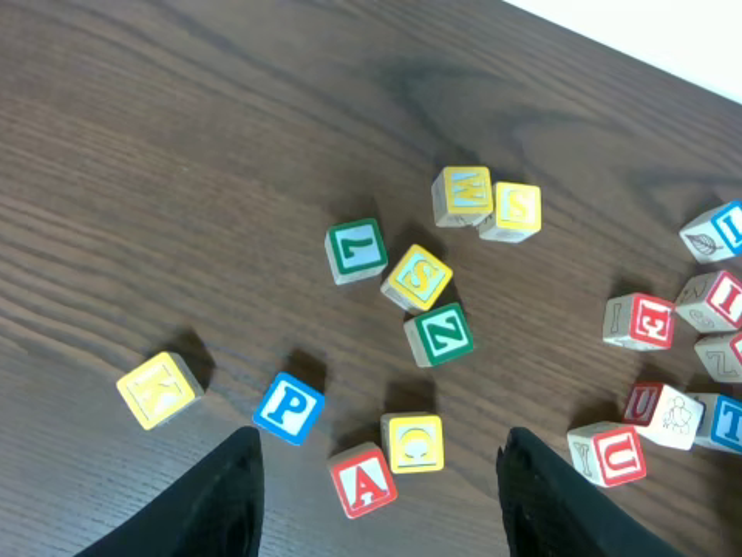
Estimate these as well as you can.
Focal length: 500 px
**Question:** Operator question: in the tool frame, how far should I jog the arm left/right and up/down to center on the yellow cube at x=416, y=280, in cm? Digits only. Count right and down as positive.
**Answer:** (2.3, 6.0)

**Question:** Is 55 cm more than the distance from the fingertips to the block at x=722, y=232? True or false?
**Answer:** true

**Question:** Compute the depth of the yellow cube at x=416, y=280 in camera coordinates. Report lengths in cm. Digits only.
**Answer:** 29.7

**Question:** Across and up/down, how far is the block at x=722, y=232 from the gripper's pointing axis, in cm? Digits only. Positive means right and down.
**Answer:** (23.4, 4.8)

